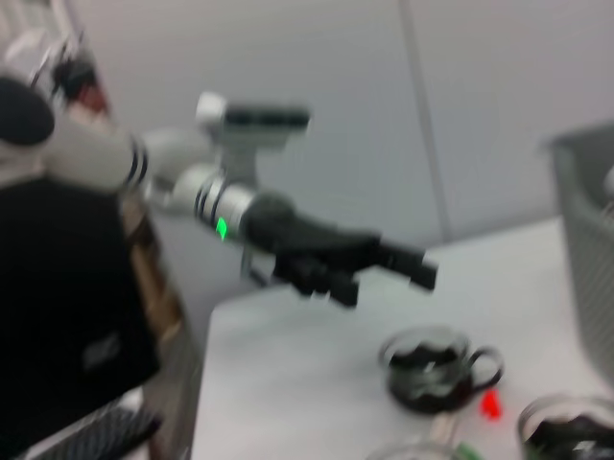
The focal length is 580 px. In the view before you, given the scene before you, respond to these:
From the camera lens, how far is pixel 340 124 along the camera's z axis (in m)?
0.793

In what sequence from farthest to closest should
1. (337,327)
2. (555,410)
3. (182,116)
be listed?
(182,116) > (337,327) > (555,410)

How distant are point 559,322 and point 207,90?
0.505m

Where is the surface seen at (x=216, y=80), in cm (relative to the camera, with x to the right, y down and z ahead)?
(-12.6, -19.8, 76.1)

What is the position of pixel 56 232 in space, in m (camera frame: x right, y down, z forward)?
(-0.334, 0.001, 0.761)

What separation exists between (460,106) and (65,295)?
590 mm

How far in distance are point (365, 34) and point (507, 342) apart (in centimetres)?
43.5

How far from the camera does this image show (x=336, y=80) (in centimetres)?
77.5

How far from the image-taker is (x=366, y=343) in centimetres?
60.2

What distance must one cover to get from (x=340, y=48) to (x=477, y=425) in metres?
0.508

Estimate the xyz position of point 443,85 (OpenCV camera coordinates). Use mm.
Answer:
(177, -198, 790)

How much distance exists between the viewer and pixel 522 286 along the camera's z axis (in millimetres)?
646

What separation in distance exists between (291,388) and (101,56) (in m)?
0.484

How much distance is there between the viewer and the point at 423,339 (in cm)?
54.4

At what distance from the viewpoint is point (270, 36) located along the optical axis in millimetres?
751

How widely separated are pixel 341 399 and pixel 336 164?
37.8 cm

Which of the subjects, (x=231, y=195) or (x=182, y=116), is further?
(x=182, y=116)

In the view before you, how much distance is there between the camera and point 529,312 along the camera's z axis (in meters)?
0.589

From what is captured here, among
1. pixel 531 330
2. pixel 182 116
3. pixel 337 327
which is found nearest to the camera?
pixel 531 330

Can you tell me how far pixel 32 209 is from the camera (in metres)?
0.742

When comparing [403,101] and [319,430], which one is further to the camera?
[403,101]

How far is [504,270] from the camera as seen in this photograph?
2.266 feet

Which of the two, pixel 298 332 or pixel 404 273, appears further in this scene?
pixel 298 332
